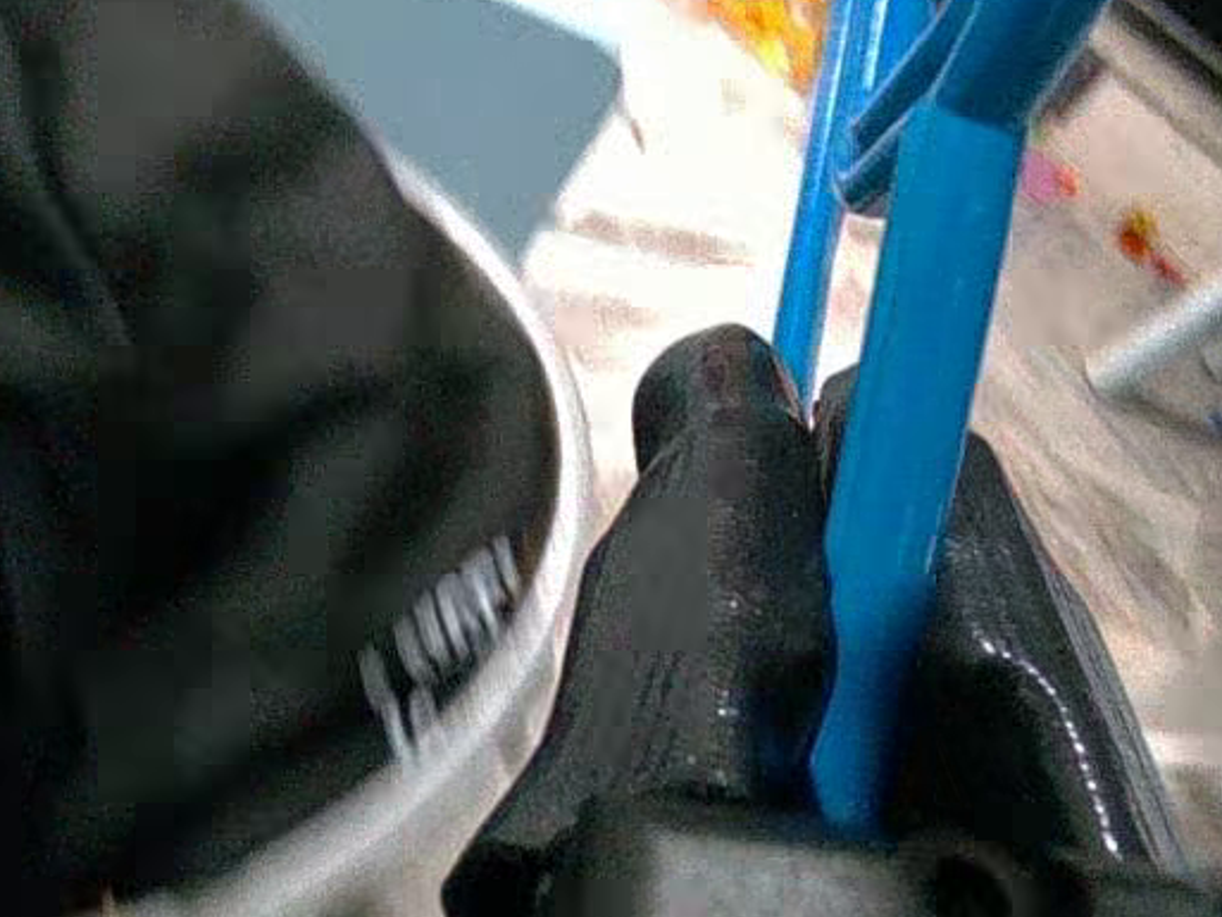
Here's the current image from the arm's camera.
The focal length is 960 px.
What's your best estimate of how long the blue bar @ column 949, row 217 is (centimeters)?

4.6 centimeters.

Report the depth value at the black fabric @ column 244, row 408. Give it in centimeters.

22.1 centimeters.

